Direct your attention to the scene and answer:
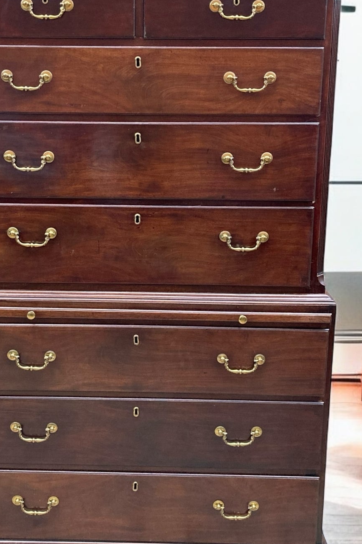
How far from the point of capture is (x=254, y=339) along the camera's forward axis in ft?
6.70

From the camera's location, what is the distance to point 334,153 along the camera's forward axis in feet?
13.2

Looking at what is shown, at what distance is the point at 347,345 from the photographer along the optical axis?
13.0 ft

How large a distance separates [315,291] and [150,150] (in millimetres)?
580

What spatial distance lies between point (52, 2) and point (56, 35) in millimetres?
83

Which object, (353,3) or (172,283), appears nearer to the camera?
(172,283)

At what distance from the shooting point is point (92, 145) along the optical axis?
6.51 ft

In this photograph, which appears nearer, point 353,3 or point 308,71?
point 308,71

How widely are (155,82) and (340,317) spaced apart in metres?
2.49

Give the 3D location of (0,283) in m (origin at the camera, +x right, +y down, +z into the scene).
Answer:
(-0.49, 0.03, 2.05)

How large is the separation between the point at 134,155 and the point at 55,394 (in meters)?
0.68

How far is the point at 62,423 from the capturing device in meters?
2.07

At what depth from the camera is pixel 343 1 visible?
3710mm

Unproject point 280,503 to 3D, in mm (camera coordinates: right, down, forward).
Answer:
(268, 627, 2106)

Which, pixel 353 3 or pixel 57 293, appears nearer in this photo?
pixel 57 293

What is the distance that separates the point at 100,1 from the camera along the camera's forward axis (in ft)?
6.30

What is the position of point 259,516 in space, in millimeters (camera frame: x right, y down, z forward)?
(213, 664, 2110)

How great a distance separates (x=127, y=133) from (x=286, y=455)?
0.96 m

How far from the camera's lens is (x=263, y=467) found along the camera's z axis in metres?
2.10

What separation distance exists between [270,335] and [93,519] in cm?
70

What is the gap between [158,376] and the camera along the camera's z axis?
6.73ft
